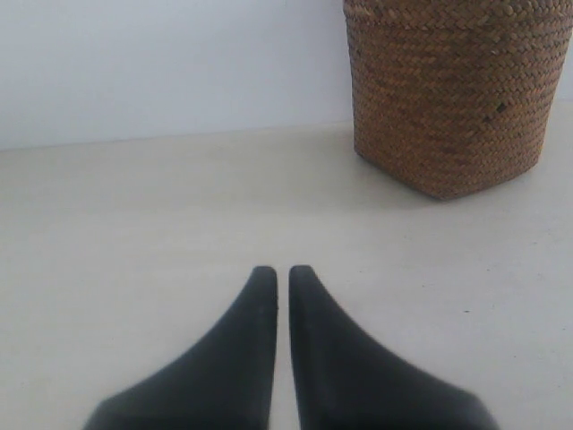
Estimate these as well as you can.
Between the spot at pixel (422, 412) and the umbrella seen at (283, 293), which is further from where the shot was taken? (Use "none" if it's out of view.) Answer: none
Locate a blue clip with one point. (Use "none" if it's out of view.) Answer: none
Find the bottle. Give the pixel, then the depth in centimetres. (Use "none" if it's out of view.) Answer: none
